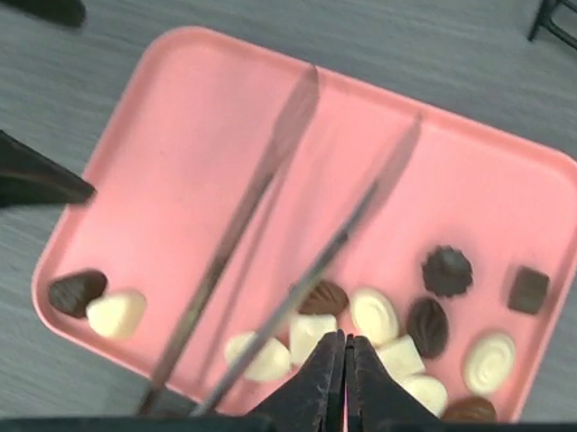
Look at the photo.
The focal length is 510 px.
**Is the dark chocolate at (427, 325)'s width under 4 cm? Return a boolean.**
true

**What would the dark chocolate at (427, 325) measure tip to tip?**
roughly 3.3 cm

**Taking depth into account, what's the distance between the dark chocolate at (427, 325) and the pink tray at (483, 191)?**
roughly 9.1 cm

